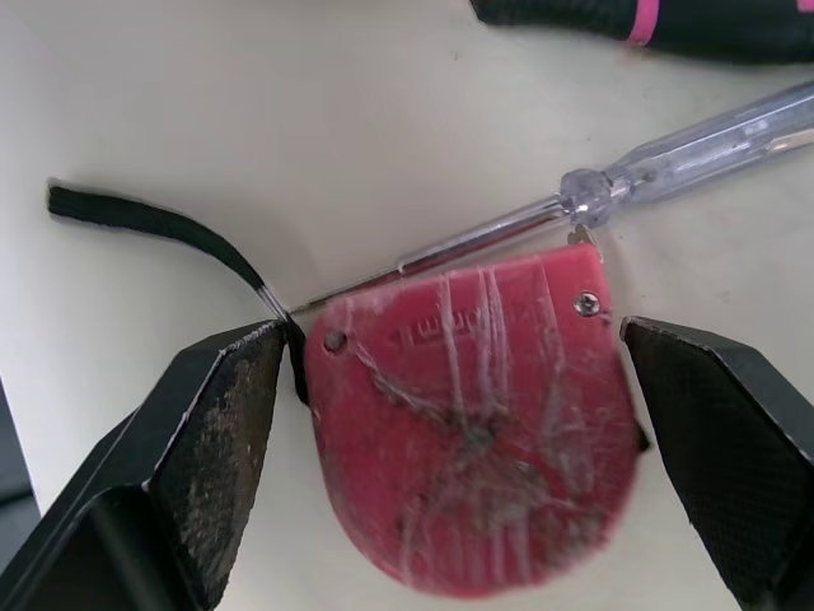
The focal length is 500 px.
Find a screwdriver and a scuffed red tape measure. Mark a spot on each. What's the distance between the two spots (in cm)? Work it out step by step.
Screwdriver: at (691, 158), depth ≈ 10.3 cm
Scuffed red tape measure: at (476, 423), depth ≈ 8.3 cm
Offset in the image plane ≈ 6.9 cm
Depth offset = 10.3 - 8.3 = 2.0 cm
Straight-line distance = √(offset in the image plane² + depth offset²) = √(6.9² + 2.0²) = 7.2 cm
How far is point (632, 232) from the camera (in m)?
0.104
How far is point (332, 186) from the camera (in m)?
0.107
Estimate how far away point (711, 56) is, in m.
0.107
